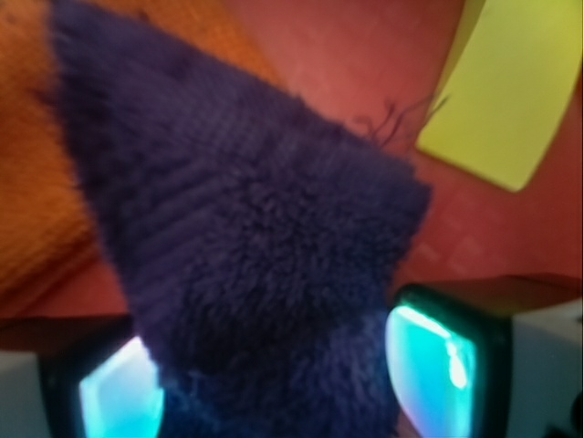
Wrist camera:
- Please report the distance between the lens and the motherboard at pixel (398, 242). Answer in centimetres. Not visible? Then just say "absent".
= absent
- Where in the image do you see the yellow wedge block, and how far from the camera (in centimetres)? Not visible? Then just say "absent".
= (506, 91), 7.3 centimeters
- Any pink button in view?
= No
